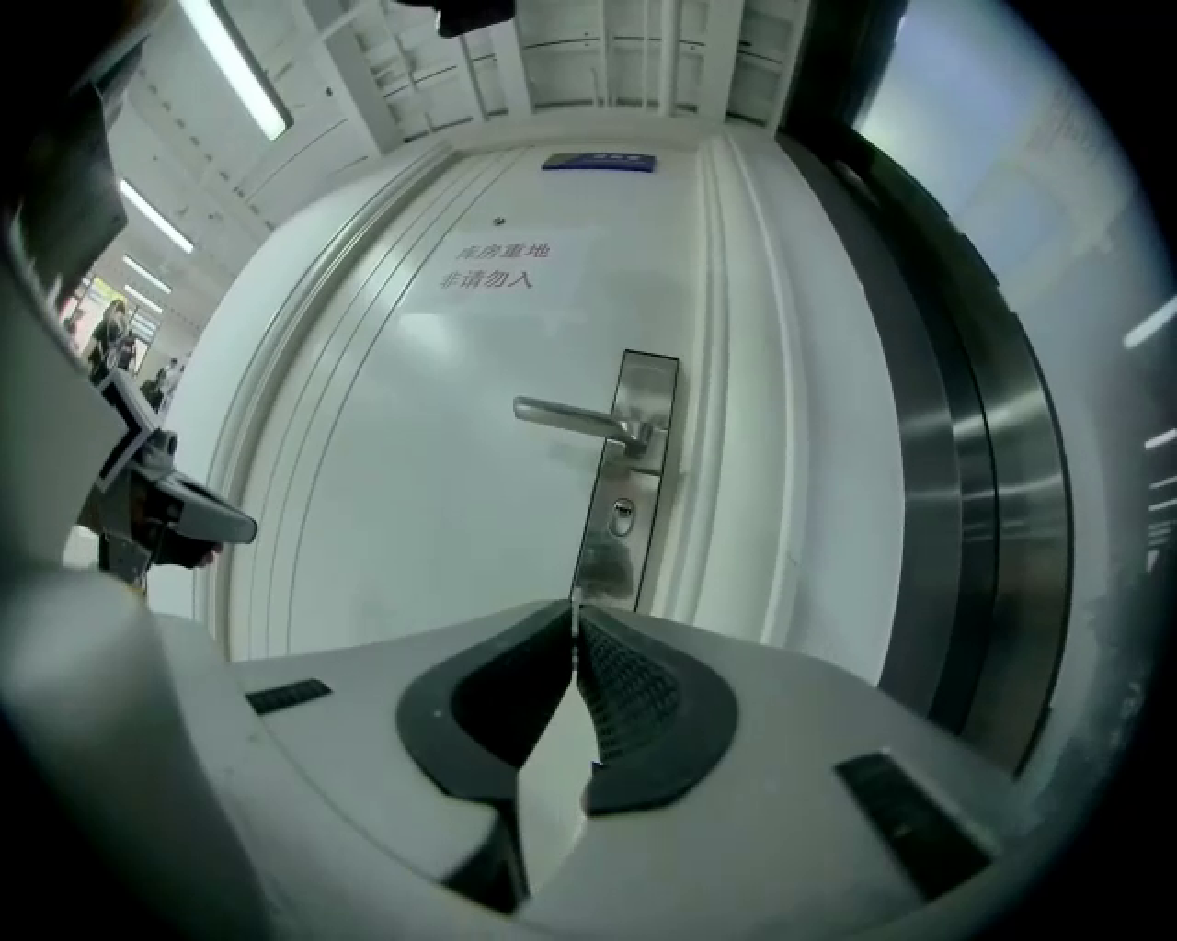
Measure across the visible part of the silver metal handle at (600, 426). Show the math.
Actual size: about 13.0 cm
Edge pixels: (516, 399), (647, 442)
Size in the image = sqrt((647 - 516)^2 + (442 - 399)^2) = 138 px
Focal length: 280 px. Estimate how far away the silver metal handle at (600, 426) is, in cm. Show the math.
Depth = focal length * actual size / size in the image = 280 * 13.0 / 138 = 26.4 cm
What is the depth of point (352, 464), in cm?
33.8
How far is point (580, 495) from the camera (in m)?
0.303
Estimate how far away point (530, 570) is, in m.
0.285
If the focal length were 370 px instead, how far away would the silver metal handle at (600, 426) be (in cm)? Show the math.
Depth = focal length * actual size / size in the image = 370 * 13.0 / 138 = 34.9 cm
